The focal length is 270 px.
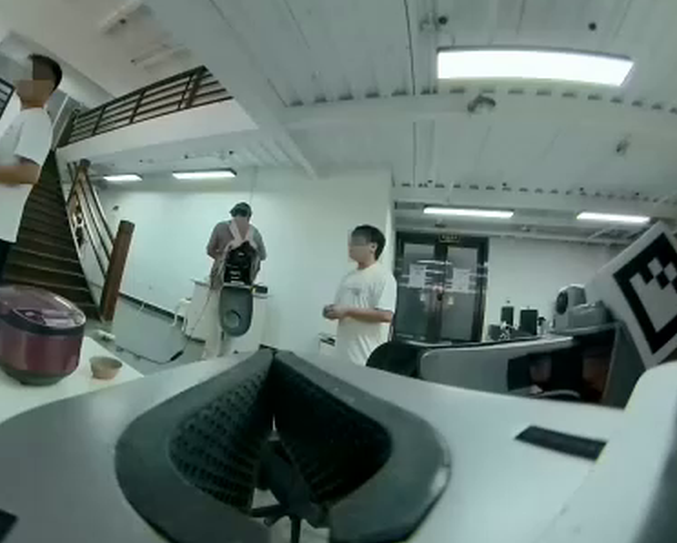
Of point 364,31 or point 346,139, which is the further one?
point 346,139

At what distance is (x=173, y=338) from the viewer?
9.628ft

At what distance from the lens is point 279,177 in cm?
371.3

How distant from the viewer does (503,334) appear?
441.7 centimetres

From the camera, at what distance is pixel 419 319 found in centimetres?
571.9

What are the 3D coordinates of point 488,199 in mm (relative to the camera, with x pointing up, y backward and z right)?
(957, -3840, 2211)

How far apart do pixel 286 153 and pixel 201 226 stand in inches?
71.84

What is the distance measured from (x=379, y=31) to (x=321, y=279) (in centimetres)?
264.8

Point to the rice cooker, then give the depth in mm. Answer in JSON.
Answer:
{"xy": [37, 336], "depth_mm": 419}

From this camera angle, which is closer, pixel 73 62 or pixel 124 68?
pixel 73 62

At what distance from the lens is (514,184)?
3.55m

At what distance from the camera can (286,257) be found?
3546 mm

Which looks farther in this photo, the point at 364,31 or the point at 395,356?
the point at 364,31

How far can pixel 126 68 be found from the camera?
4.62 metres

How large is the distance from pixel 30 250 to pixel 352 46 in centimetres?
416.3

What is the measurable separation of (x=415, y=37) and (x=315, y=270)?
2646mm

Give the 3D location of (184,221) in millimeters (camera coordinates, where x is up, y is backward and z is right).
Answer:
(780, -3988, -2515)

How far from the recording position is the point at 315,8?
4.158 feet
